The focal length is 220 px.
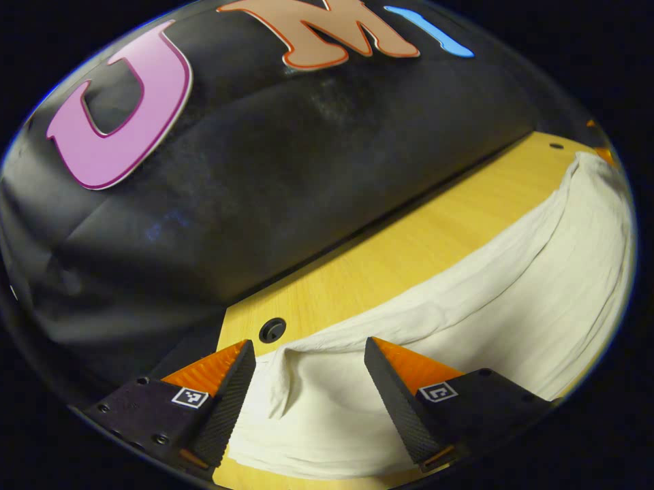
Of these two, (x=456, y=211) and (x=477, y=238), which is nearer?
(x=477, y=238)

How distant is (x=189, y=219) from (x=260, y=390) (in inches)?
10.90

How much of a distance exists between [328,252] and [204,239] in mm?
215

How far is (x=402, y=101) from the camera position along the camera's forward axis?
26.1 cm

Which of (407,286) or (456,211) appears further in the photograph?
(456,211)

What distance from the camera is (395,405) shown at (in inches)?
2.93

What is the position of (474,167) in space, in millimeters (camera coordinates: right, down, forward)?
(350, -206, 394)

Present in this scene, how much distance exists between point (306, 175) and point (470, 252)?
255 millimetres

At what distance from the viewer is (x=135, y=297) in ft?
0.902

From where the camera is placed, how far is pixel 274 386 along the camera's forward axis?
190 millimetres

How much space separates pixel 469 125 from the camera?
306 mm

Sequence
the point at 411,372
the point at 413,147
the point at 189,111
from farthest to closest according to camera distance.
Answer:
1. the point at 413,147
2. the point at 189,111
3. the point at 411,372

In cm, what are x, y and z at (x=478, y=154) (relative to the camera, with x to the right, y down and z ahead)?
(33.1, -22.1, 34.6)

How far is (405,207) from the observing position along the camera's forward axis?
1.313 ft

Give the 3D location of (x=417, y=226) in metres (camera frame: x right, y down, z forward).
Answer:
(0.156, -0.037, 0.350)

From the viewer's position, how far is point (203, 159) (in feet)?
0.741

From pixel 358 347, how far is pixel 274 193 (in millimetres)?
246

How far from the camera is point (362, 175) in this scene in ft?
1.027

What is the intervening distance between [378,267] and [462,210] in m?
0.191

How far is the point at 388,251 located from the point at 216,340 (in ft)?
1.319

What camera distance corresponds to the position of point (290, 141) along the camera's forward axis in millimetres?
255

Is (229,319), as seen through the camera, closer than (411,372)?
No

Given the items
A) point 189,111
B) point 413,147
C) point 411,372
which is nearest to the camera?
point 411,372
